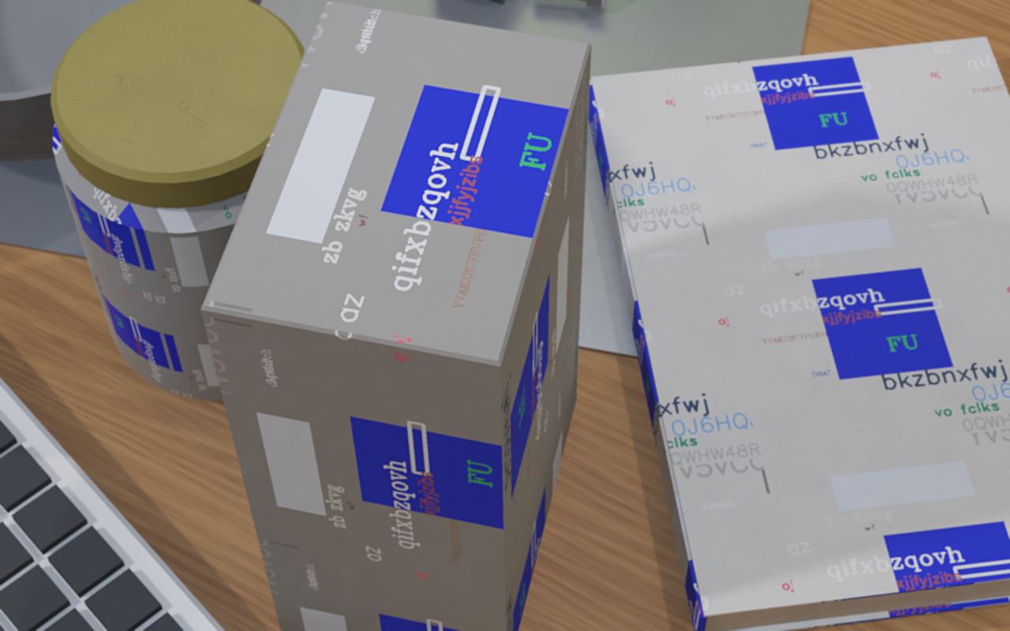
Depth of the jar at pixel 166,163 minus depth of the point at 455,162 (centimeters)? Leave out the unit. 6.7
How far off is the box at pixel 407,320 from whoever took this picture (centimeters)? Leave out the unit. 40.6
Which is the more faraway one, the point at 946,524 or the point at 454,203? point at 946,524
how far apart the box at pixel 407,320 and the jar at pixel 166,163
In centimeters, please. Leave out the unit. 12.4
Let me check the distance from the point at 745,513 to the point at 779,524. In centimeters, please. Leave out the unit. 1.0
Quick check: how far is the point at 455,162 from the point at 454,203 (centimeters)? Leave out the unit. 1.3
